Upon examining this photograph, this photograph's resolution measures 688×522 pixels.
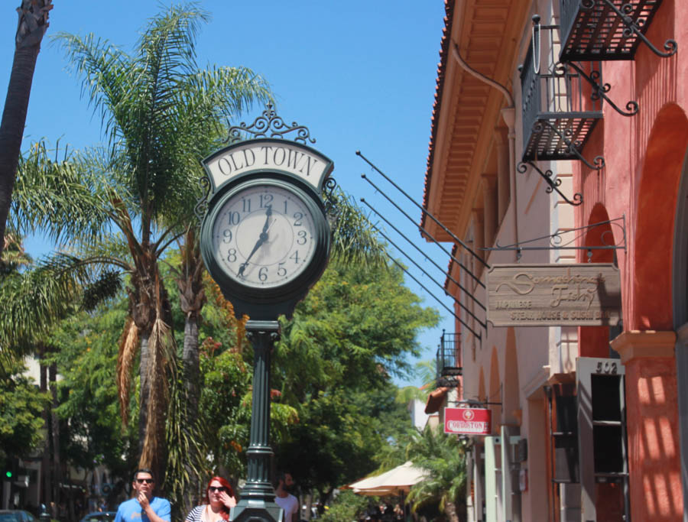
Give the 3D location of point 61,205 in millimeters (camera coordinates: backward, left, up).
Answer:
(-15977, 4492, 875)

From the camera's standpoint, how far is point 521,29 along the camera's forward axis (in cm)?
1478

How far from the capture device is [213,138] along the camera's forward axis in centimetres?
1720

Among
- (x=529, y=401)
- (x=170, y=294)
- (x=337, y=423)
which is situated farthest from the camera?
(x=337, y=423)

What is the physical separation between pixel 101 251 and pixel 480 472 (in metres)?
11.2

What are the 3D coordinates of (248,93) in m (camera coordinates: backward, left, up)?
(-17.30, 1.65, 2.88)

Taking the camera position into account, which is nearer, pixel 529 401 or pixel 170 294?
pixel 529 401

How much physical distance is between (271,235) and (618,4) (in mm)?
2969

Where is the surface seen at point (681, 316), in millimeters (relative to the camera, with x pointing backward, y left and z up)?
(-7816, -2626, -428)

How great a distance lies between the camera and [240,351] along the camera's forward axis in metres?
22.5

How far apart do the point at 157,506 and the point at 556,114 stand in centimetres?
459

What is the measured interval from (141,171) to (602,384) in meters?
9.83

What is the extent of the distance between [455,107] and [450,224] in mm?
7587

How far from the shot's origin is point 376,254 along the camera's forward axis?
56.4 ft

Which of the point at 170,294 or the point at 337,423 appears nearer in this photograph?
the point at 170,294

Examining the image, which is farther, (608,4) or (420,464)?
(420,464)

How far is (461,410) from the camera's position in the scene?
63.3 feet

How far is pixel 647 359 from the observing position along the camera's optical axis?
789 cm

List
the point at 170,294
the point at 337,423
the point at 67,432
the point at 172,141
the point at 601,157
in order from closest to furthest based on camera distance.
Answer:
the point at 601,157 → the point at 172,141 → the point at 170,294 → the point at 337,423 → the point at 67,432

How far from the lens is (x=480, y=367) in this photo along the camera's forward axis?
22391mm

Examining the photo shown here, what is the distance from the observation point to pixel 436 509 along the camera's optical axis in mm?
35781

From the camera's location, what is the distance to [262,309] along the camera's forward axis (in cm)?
644

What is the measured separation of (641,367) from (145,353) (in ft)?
30.1
